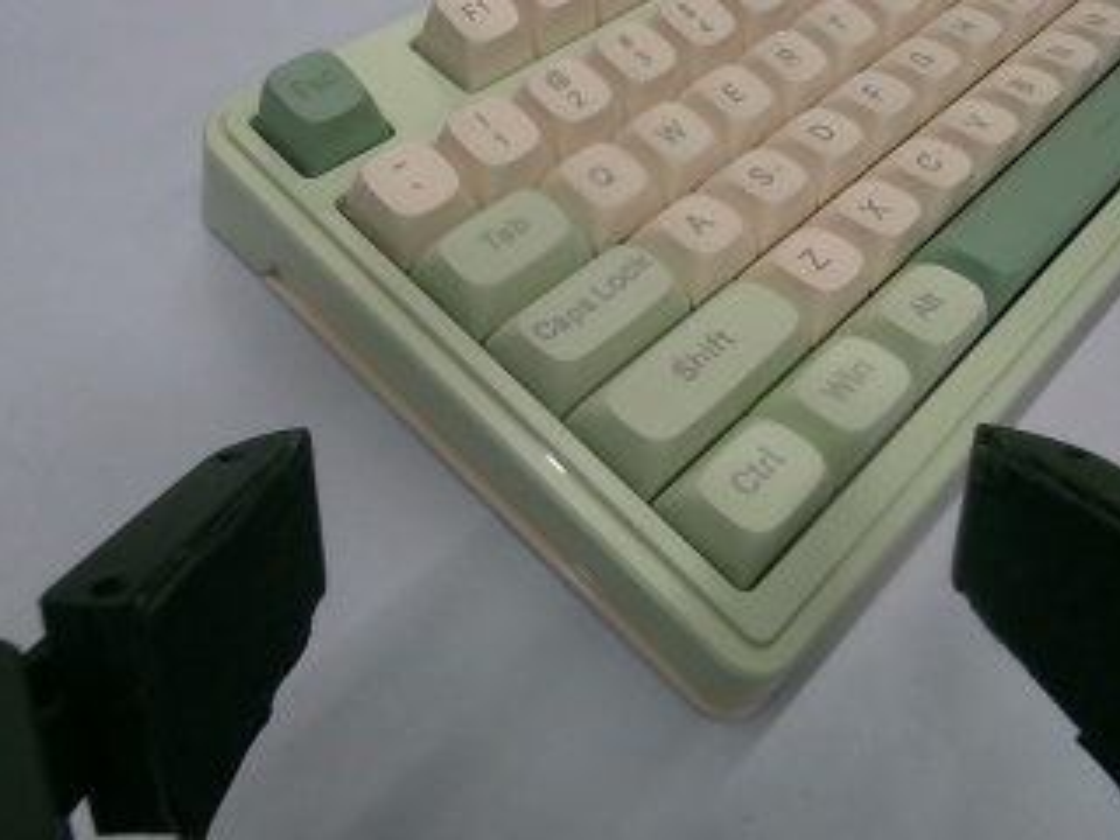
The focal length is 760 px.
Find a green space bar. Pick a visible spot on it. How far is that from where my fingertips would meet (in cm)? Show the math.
Where the fingertips would meet: at (629, 464), depth ≈ 11.2 cm
Green space bar: at (999, 239), depth ≈ 13.8 cm
Forward = object depth - fingertip depth = 13.8 - 11.2 = 2.6 cm
Right of the fingertips ≈ 7.0 cm
Down from the fingertips ≈ -3.9 cm
Total distance = √(forward² + right² + down²) = √(2.6² + 7.0² + (-3.9)²) = 8.4 cm
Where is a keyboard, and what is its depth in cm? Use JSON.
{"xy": [701, 243], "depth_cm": 13.0}
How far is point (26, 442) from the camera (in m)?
0.138
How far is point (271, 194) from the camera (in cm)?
13.5
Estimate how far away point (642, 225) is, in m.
0.137
